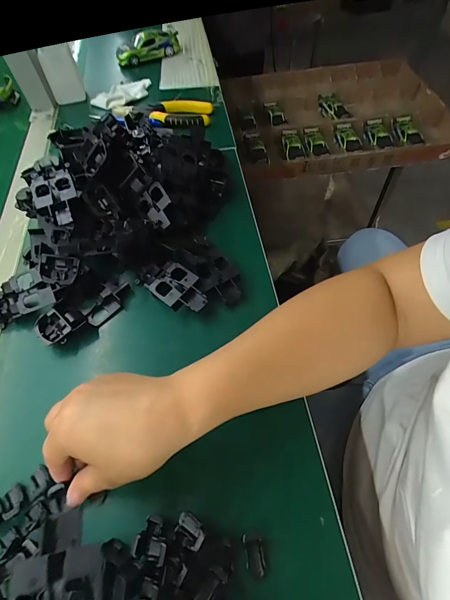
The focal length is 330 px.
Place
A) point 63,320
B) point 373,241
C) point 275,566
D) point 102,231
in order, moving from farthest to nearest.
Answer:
point 373,241 > point 102,231 > point 63,320 > point 275,566

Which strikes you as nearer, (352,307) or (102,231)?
(352,307)

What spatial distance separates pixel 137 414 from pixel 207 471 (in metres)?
0.101

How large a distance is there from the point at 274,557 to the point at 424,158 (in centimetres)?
89.8

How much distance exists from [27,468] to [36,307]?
0.151m

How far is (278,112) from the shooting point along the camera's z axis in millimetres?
887

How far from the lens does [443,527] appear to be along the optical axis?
8.11 inches

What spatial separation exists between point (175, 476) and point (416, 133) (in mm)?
957

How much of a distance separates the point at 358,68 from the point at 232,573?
110.1 centimetres

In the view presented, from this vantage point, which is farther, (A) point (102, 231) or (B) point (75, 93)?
(B) point (75, 93)

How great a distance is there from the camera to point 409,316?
273mm

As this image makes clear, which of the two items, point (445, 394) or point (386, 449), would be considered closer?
point (445, 394)

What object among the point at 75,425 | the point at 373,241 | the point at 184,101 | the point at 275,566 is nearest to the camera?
the point at 75,425

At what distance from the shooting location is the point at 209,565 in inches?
9.13

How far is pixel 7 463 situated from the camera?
28.9 centimetres

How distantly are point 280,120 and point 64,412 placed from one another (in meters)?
0.900

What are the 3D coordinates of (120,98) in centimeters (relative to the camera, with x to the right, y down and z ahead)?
(-18.0, -34.9, 57.6)

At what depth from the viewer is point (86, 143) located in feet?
1.312

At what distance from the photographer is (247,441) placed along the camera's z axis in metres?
0.287

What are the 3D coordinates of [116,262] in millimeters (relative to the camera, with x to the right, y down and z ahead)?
(-126, -44, 386)

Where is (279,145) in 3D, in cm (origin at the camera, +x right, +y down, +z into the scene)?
(14.0, -39.5, 85.0)

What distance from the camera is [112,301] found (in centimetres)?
36.0

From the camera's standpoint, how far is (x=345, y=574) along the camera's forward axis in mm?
233
